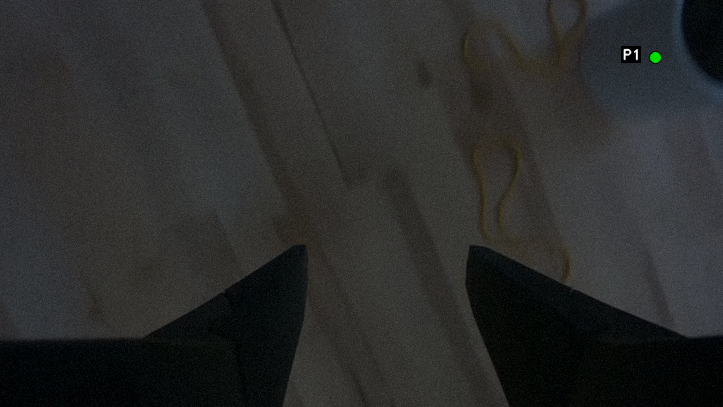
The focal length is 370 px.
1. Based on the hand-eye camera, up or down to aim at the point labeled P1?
Up.
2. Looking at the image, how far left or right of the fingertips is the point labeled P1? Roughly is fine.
Right 18 cm.
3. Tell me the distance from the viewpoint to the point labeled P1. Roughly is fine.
23 cm.
